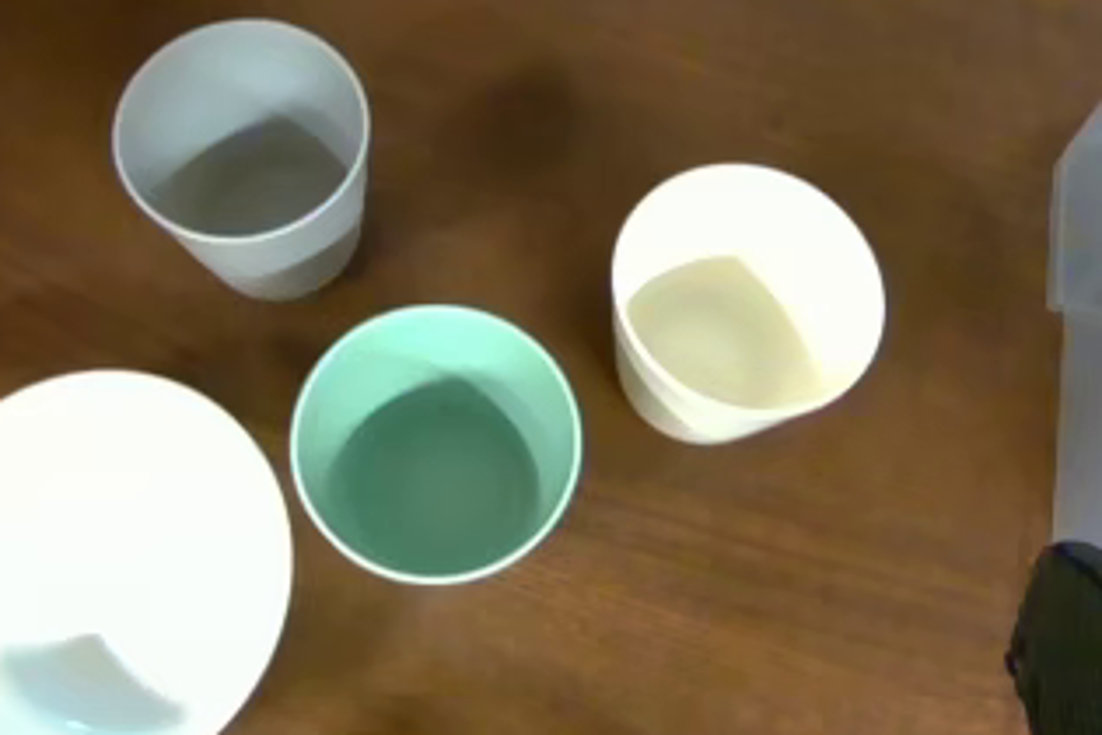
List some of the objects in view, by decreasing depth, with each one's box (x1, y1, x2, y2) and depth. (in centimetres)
gray cup: [112, 21, 371, 301]; 41.0 cm
green cup: [290, 304, 581, 584]; 38.4 cm

